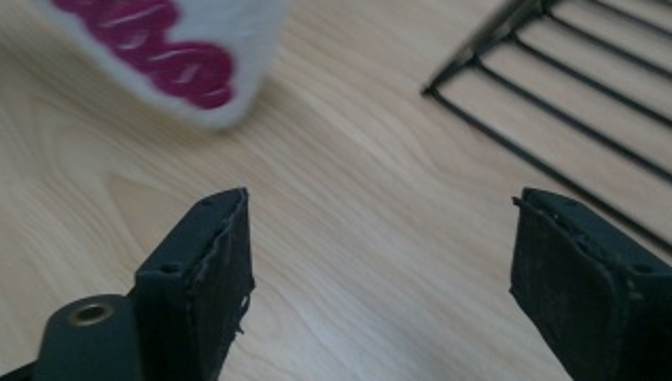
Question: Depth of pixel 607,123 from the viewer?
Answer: Maybe 20.3 cm.

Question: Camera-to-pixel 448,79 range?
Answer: 22.3 cm, roughly.

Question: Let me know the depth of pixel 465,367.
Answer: Approximately 14.3 cm.

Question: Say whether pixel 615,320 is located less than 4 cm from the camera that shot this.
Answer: no

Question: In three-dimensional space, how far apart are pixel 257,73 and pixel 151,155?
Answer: approx 5.8 cm

